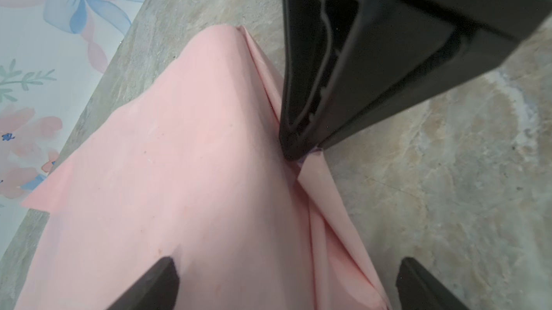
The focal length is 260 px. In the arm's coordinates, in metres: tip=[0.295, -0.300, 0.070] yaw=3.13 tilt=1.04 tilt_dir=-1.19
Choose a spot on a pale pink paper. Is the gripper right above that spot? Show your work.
Pale pink paper: at (180, 184)
Where the gripper would land: (347, 266)
Offset right in the picture ≈ -0.044 m
Offset up in the picture ≈ 0.032 m
Picture right, in the arm's axes = (cos(yaw), sin(yaw)) = (cos(3.13), sin(3.13)) = (-1.000, 0.012)
Picture up, in the arm's axes = (-sin(yaw), cos(yaw)) = (-0.012, -1.000)
Move = offset right × picture right + offset up × picture up = -0.044 × (-1.000, 0.012) + 0.032 × (-0.012, -1.000) = (0.044, -0.033) m
Target = tip + move = (0.295, -0.300) + (0.044, -0.033) = (0.339, -0.333) m
Distance to move = √(0.044² + (-0.033)²) = 0.055 m
Lined up (within 0.02 m)? 0.055 ≥ 0.02, so no
